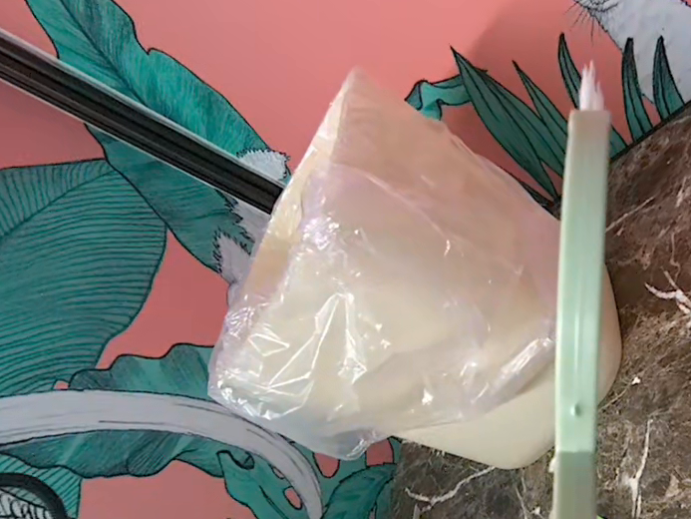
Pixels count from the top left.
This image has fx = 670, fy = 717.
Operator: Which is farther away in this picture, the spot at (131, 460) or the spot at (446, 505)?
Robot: the spot at (131, 460)
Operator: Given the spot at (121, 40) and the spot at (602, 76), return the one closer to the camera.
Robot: the spot at (602, 76)
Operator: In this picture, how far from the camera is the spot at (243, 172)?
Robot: approximately 100.7 centimeters
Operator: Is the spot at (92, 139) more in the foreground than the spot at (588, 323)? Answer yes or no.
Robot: no
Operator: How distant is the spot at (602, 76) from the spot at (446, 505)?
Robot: approximately 44.9 centimeters
